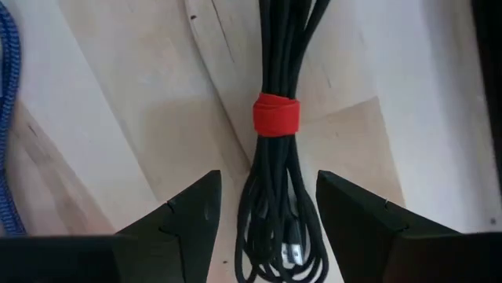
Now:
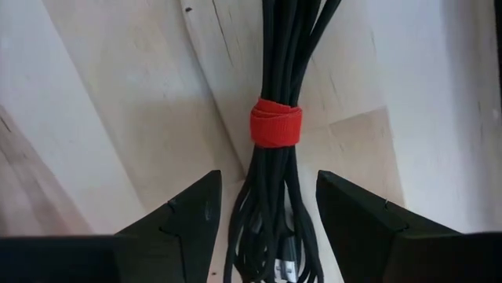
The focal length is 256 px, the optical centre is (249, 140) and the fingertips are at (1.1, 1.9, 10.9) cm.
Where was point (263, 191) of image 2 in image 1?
[267, 178]
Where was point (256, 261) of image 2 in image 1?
[264, 246]
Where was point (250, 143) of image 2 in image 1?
[254, 133]
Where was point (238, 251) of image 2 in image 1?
[247, 237]
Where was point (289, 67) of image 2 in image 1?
[285, 63]
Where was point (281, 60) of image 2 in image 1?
[277, 58]
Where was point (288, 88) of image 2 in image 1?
[286, 81]
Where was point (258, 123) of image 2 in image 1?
[260, 114]
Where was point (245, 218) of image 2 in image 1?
[252, 205]
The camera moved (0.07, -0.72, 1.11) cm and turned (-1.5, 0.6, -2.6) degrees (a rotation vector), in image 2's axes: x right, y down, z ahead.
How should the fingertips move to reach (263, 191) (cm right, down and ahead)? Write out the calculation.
In image 1: (267, 178)
Lens distortion: small
Without the rotation = (267, 178) rotated by (1.5, -0.6, 2.6) degrees = (263, 172)
Shift in y = 172 - 191 = -19 px
Pixels from centre = 172 - 140 = 32 px
Depth = (focal length * move down - pixels from centre * move ahead) / shift = (256 * (-0.72) - 32 * 1.11) / (-19) = (-184.32 - 35.52) / (-19) = -219.84 / (-19) = 11.6 cm
Right of the camera = (x - centre x) * depth / focal length = (263 - 249) * 11.6 / 256 = 0.6 cm
Down from the camera = (y - centre y) * depth / focal length = (191 - 140) * 11.6 / 256 = 2.3 cm
From the fingertips = (right, down, depth) - fingertips = (0.6, 2.3, 11.6) - (1.1, 1.9, 10.9) = (-0.5, 0.4, 0.7) cm
Between the fingers? yes
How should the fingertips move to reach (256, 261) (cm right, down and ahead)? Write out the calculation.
In image 1: (264, 246)
Lens distortion: small
Without the rotation = (264, 246) rotated by (1.5, -0.6, 2.6) degrees = (257, 239)
Shift in y = 239 - 261 = -22 px
Pixels from centre = 239 - 140 = 99 px
Depth = (focal length * move down - pixels from centre * move ahead) / shift = (256 * (-0.72) - 99 * 1.11) / (-22) = (-184.32 - 109.89) / (-22) = -294.21 / (-22) = 13.4 cm
Right of the camera = (x - centre x) * depth / focal length = (256 - 249) * 13.4 / 256 = 0.4 cm
Down from the camera = (y - centre y) * depth / focal length = (261 - 140) * 13.4 / 256 = 6.3 cm
From the fingertips = (right, down, depth) - fingertips = (0.4, 6.3, 13.4) - (1.1, 1.9, 10.9) = (-0.7, 4.4, 2.5) cm
Between the fingers? no
